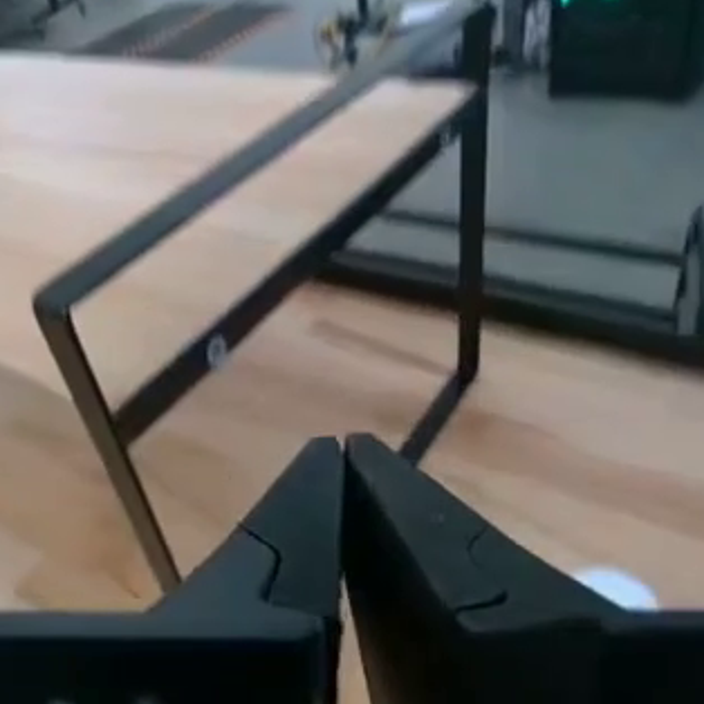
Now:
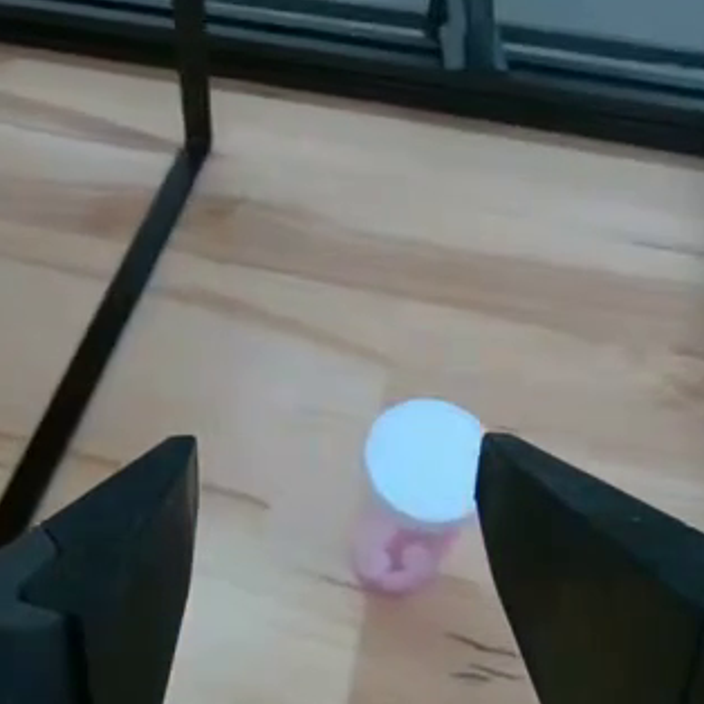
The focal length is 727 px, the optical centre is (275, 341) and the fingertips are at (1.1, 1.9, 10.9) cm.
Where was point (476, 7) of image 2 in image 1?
out of view
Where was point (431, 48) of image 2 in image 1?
[667, 315]
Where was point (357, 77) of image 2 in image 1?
[600, 331]
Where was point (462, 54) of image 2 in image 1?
[695, 323]
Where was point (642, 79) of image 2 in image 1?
out of view
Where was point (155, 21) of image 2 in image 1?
[443, 280]
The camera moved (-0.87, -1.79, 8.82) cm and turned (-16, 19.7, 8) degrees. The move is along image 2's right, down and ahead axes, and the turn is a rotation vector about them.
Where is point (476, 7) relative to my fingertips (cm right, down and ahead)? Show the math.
Same point in image 1: out of view, so can't triangulate
Estimated depth ≈ 28.1 cm
Right of the camera = (x - centre x) × depth / focal length = (476 - 275) × 28.1 / 727 = 7.8 cm
Down from the camera = (y - centre y) × depth / focal length = (7 - 341) × 28.1 / 727 = -12.9 cm
Offset = (right, down, depth) - fingertips = (7.8, -12.9, 28.1) - (1.1, 1.9, 10.9) = (6.7, -14.8, 17.2) cm
Between the fingers? no
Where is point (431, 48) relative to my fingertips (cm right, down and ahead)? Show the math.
Same point in image 1: (667, 315)
Lens distortion: small
Corrected for the turn = (667, 315) rotated by (16, -19.7, -8) degrees = (377, 82)
Disparity in x = 377 - 431 = -54 px
Pixels from centre = 377 - 275 = 102 px
Depth = (focal length × move right - pixels from centre × move ahead) / disparity = (727 × (-0.87) - 102 × 8.82) / (-54) = (-632.49 - 899.64) / (-54) = -1532.13 / (-54) = 28.4 cm
Right of the camera = (x - centre x) × depth / focal length = (431 - 275) × 28.4 / 727 = 6.1 cm
Down from the camera = (y - centre y) × depth / focal length = (48 - 341) × 28.4 / 727 = -11.4 cm
Offset = (right, down, depth) - fingertips = (6.1, -11.4, 28.4) - (1.1, 1.9, 10.9) = (5.0, -13.3, 17.5) cm
Between the fingers? no
